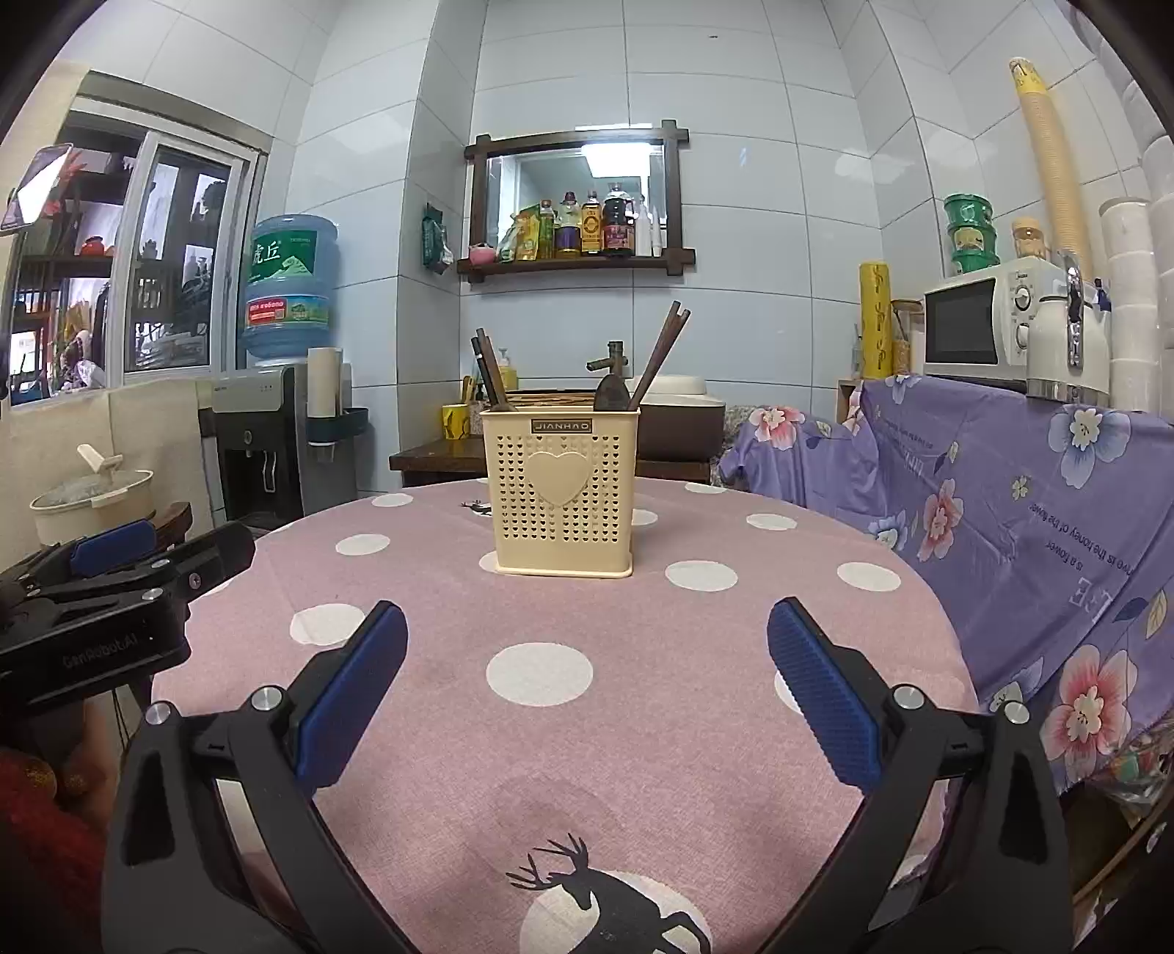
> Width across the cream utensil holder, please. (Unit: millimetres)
~128 mm
